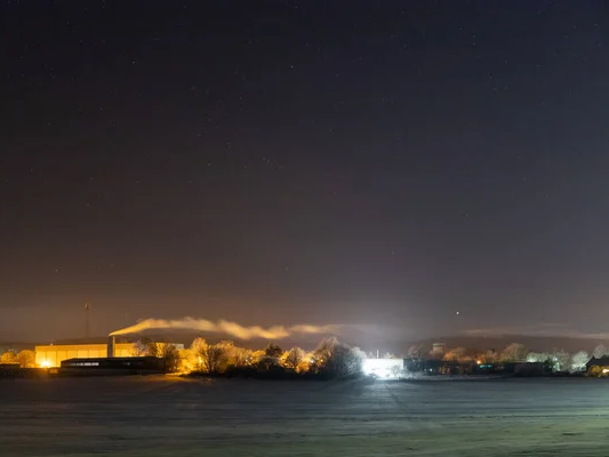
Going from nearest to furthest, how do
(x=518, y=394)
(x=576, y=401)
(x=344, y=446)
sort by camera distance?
(x=344, y=446) → (x=576, y=401) → (x=518, y=394)

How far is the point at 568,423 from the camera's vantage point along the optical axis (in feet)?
113

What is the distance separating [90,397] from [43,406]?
34.1ft

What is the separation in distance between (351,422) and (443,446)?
9.00m

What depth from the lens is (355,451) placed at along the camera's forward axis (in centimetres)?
2502

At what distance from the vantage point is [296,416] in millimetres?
38185

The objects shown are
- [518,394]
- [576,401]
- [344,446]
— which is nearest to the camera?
[344,446]

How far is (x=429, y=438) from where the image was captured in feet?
94.4

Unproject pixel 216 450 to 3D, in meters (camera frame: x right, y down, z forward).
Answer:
(-2.84, 7.17, 25.60)

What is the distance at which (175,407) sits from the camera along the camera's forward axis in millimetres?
44966

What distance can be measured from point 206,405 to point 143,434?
17.2 meters

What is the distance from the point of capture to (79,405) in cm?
4807

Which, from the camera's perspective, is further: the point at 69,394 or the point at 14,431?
the point at 69,394

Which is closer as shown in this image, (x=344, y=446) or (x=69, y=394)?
(x=344, y=446)

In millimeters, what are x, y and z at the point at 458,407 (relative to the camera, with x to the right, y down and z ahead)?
(8665, 10051, 44779)

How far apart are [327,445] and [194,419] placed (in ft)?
38.0

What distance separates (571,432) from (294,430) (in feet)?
35.1

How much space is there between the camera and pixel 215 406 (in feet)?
152

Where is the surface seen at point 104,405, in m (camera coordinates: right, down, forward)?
(-12.06, 10.64, 47.74)

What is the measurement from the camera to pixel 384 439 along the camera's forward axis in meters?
28.4

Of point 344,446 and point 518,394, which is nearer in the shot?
point 344,446

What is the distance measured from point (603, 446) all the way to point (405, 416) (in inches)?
517

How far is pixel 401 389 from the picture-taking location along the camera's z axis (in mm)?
68182
